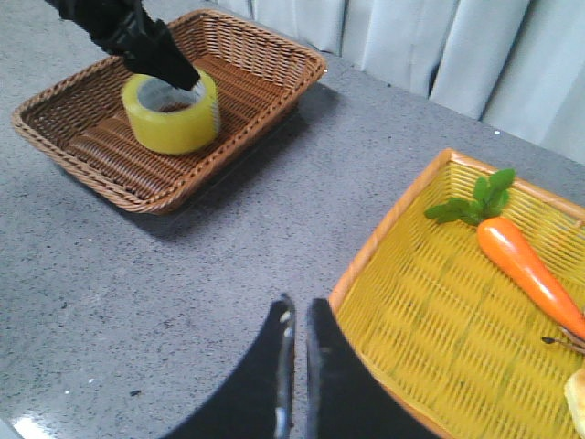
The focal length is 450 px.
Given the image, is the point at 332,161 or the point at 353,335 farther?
the point at 332,161

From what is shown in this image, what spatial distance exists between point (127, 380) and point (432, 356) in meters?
0.274

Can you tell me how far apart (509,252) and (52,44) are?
721mm

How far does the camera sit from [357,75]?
27.43 inches

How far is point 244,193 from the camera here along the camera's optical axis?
53.8cm

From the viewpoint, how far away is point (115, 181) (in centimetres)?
52.6

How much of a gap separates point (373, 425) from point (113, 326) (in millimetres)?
417

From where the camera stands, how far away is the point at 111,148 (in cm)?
56.1

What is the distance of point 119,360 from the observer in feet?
1.341

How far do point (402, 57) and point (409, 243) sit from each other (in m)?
0.299

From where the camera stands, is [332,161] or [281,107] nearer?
[281,107]

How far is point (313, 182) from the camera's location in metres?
0.554

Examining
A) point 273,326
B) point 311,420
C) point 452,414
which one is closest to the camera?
point 311,420

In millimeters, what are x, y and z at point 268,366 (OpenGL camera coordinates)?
(-5, -28, -81)

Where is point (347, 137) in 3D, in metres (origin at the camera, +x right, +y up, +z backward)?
(0.070, 0.098, -0.608)

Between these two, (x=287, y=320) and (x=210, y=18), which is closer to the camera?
(x=287, y=320)

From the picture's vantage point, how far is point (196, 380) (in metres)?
0.400

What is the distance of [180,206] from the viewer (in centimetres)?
52.2

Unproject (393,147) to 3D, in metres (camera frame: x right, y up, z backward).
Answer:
(0.130, 0.083, -0.598)

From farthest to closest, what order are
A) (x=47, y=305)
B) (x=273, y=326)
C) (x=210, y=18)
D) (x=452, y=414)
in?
1. (x=210, y=18)
2. (x=47, y=305)
3. (x=452, y=414)
4. (x=273, y=326)

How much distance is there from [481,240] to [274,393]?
441mm

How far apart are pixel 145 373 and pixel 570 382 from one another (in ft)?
1.215

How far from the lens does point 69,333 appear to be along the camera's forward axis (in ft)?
1.387
